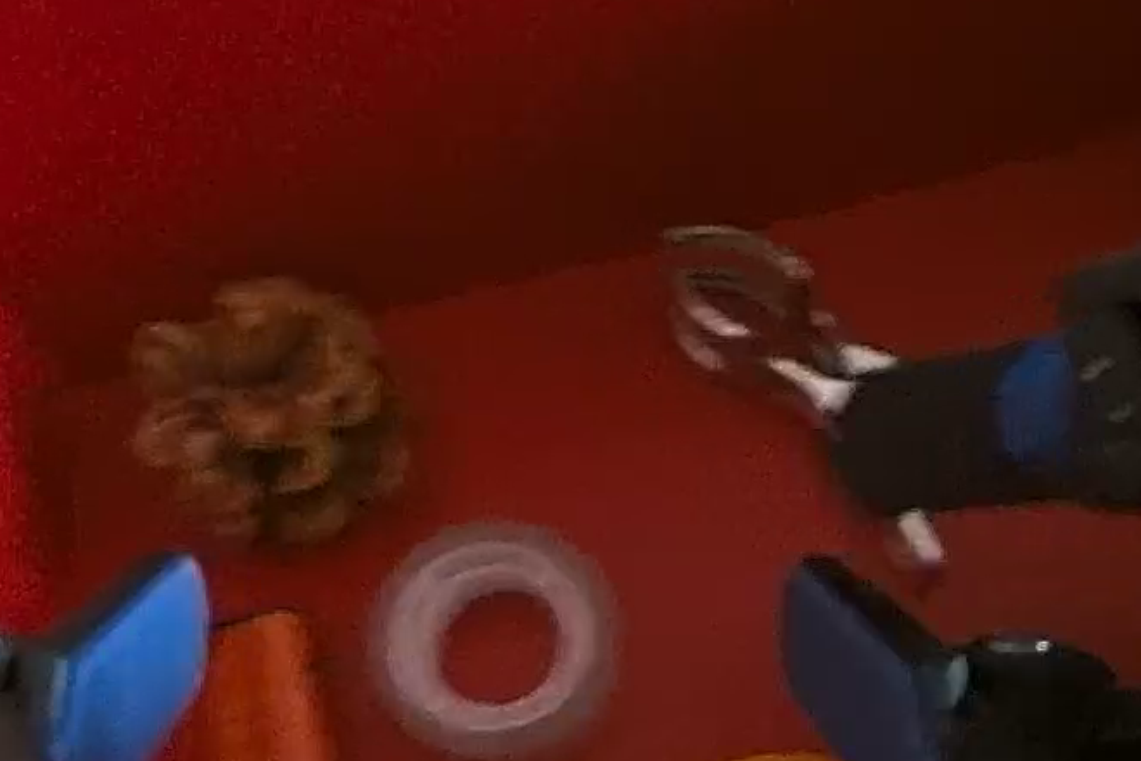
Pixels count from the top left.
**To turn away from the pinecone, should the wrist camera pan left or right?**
Right.

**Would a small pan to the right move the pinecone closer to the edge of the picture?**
Yes.

